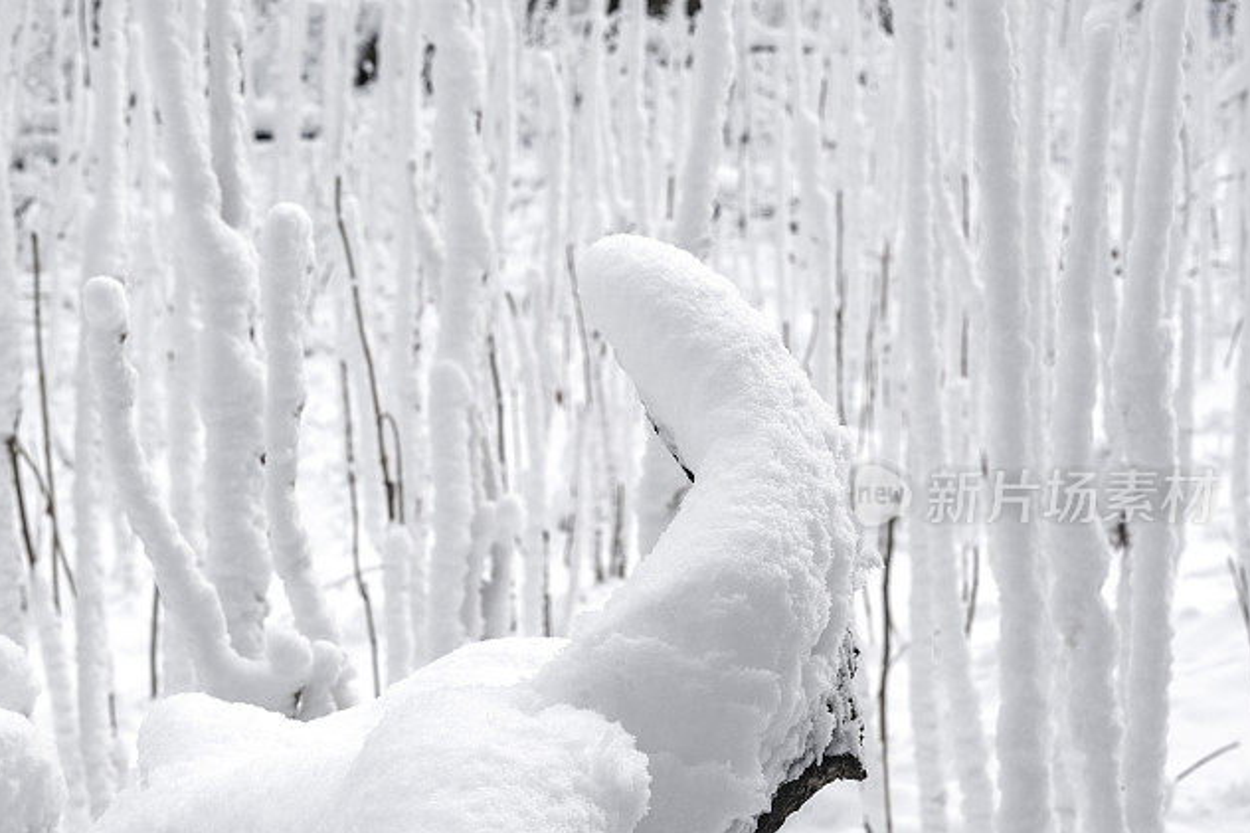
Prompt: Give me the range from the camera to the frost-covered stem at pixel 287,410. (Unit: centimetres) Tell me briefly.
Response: The depth of the frost-covered stem at pixel 287,410 is 221 cm.

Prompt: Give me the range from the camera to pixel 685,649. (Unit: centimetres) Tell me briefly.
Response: The depth of pixel 685,649 is 133 cm.

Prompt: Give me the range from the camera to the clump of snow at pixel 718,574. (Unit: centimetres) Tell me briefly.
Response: The depth of the clump of snow at pixel 718,574 is 134 cm.

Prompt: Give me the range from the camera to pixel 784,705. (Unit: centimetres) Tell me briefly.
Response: The depth of pixel 784,705 is 135 cm.

